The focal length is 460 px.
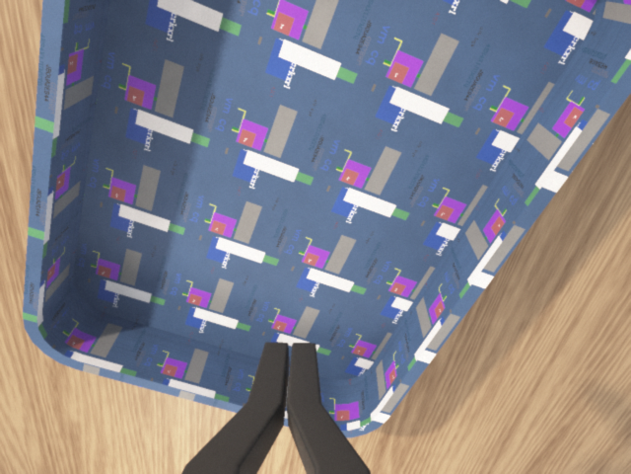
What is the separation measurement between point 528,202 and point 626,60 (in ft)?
0.214

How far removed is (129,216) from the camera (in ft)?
0.867

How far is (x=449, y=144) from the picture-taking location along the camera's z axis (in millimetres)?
236

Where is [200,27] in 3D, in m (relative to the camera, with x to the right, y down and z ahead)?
(-0.053, -0.097, 0.211)

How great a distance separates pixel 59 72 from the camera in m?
0.183

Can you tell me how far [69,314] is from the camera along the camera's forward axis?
28.3 cm

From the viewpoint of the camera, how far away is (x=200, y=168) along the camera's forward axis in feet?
0.811

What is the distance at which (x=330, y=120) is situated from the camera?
23.2 centimetres

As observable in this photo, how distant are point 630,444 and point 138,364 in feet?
1.245

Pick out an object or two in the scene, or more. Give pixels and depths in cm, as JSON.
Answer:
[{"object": "tray", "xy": [297, 180], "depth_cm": 24.9}]

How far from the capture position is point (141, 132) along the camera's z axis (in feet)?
0.780

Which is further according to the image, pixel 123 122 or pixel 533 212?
pixel 123 122

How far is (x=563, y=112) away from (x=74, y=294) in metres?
0.294

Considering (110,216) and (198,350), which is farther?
(198,350)

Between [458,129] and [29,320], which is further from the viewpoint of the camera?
[29,320]

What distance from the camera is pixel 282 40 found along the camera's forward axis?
213mm

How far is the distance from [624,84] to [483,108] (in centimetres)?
6.1

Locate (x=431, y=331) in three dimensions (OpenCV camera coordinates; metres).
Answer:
(0.065, 0.053, 0.255)
